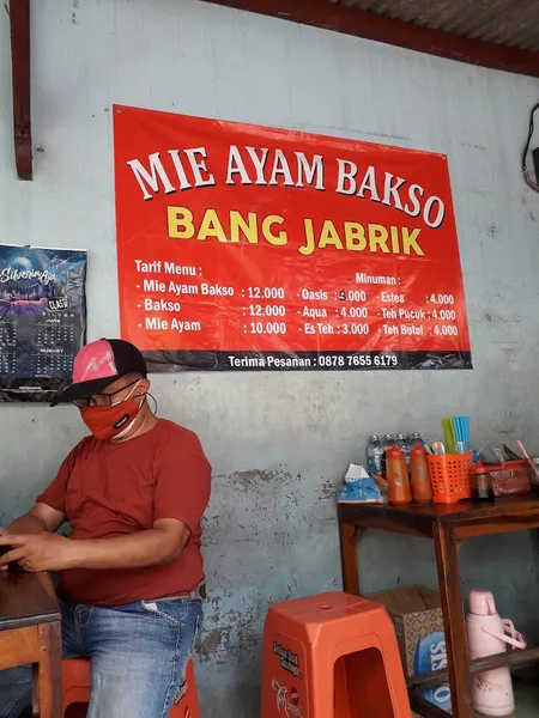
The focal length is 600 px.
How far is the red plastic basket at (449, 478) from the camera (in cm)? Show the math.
Opposite edges: (449, 453), (449, 504)
Physical size ~ 20.3 cm
Apparent size = 504 - 453 = 51 px
Distance = focal length * physical size / apparent size = 600 * 20.3 / 51 = 238.8 cm
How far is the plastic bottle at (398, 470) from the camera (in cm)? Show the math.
Opposite edges: (394, 443), (400, 505)
Physical size ~ 25.2 cm
Apparent size = sqrt((400 - 394)**2 + (505 - 443)**2) = 62 px
Distance = focal length * physical size / apparent size = 600 * 25.2 / 62 = 243.9 cm
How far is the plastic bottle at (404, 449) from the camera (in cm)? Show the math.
Opposite edges: (399, 433), (407, 464)
Physical size ~ 14.4 cm
Apparent size = sqrt((407 - 399)**2 + (464 - 433)**2) = 32 px
Distance = focal length * physical size / apparent size = 600 * 14.4 / 32 = 270.0 cm
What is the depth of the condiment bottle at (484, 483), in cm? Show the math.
Opposite edges: (478, 461), (485, 501)
Physical size ~ 16.3 cm
Apparent size = sqrt((485 - 478)**2 + (501 - 461)**2) = 41 px
Distance = focal length * physical size / apparent size = 600 * 16.3 / 41 = 238.5 cm
